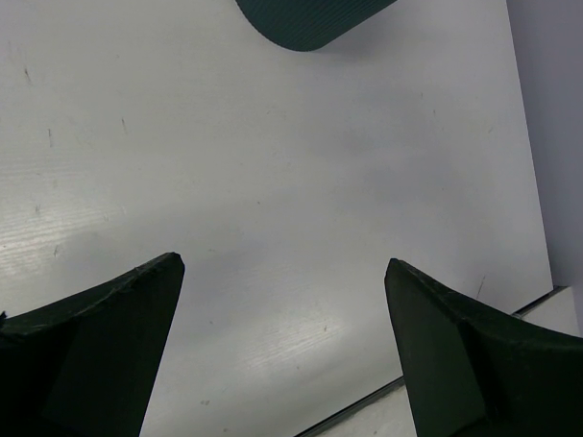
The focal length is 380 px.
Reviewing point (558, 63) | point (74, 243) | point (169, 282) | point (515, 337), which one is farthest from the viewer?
point (558, 63)

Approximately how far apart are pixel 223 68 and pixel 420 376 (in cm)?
39.8

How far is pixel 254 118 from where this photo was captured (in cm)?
43.9

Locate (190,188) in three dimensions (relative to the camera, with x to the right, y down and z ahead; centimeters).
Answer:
(-10.6, -3.1, 39.9)

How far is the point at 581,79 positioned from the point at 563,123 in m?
0.080

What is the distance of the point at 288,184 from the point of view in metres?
0.457

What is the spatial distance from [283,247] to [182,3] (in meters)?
0.290

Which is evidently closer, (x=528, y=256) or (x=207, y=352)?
(x=207, y=352)

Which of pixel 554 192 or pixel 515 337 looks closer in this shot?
pixel 515 337

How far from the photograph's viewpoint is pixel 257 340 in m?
0.427

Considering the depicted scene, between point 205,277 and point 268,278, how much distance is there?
0.244 feet

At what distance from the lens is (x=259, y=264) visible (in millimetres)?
433

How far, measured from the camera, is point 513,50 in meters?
0.712

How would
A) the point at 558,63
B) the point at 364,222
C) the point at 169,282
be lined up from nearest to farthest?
the point at 169,282 → the point at 364,222 → the point at 558,63

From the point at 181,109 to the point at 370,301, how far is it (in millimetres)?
337

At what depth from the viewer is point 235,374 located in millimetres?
412

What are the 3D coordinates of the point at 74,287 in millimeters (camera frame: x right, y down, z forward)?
(-197, 63, 342)

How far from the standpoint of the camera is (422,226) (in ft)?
1.859

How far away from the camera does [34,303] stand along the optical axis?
327mm

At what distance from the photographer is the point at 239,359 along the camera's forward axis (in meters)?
0.415

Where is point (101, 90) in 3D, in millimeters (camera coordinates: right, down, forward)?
(-182, -122, 361)

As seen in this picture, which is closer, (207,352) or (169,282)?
(169,282)

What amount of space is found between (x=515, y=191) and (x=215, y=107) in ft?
1.890
